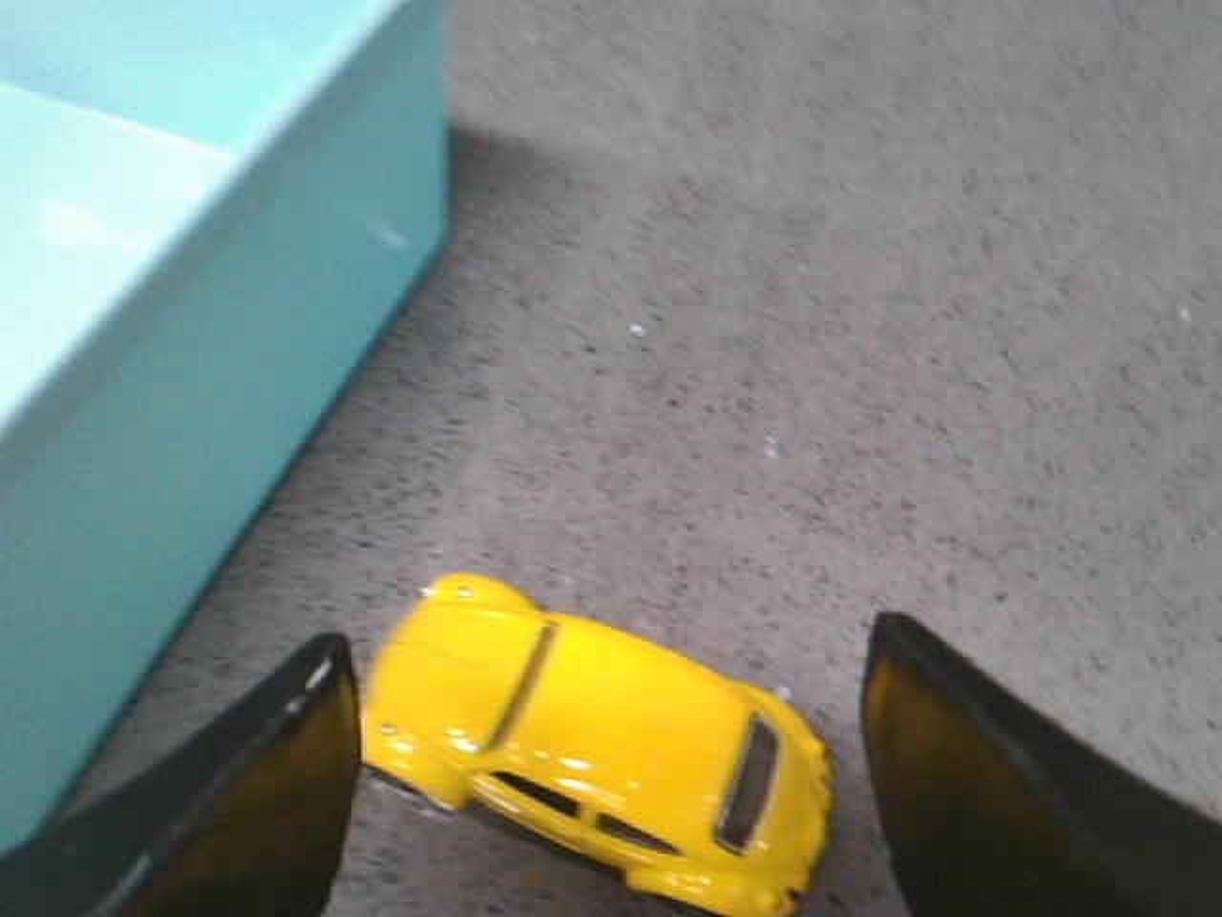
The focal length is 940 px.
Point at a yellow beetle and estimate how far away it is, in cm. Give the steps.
Location: (673, 772)
Edge pixels: (380, 655), (824, 841)
Size in the image = √((824 − 380)² + (841 − 655)²) = 481 px
Actual size ≈ 10.1 cm
Distance from the camera = focal length × actual size ÷ size in the image = 940 × 10.1 ÷ 481 = 19.7 cm
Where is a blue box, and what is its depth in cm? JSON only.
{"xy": [239, 224], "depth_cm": 18.2}
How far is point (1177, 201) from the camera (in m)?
0.33
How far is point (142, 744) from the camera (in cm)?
21.5
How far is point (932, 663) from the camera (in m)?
0.10
